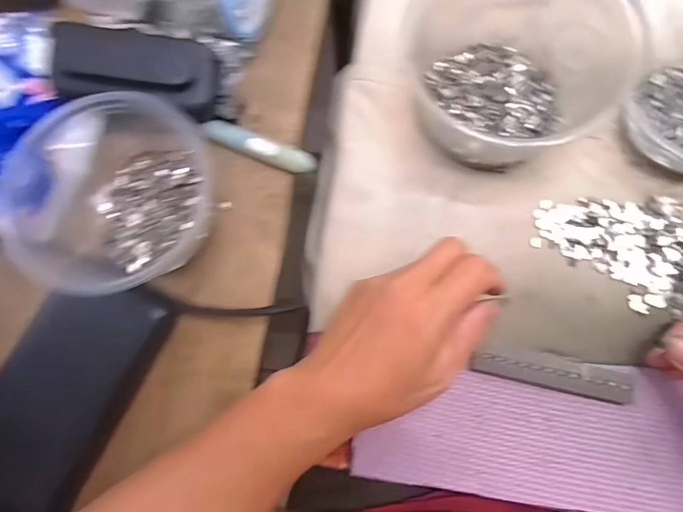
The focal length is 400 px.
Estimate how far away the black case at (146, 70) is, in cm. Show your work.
Endpoints: (52, 55), (220, 84)
Actual size ≈ 10.8 cm
Apparent size = √((220 - 52)² + (84 - 55)²) = 170 px
Depth = focal length × actual size / apparent size = 400 × 10.8 / 170 = 25.4 cm
